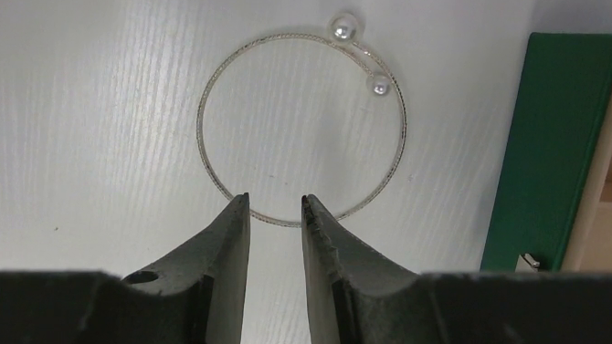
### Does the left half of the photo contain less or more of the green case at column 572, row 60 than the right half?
less

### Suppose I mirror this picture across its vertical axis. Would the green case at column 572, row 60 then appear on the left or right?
left

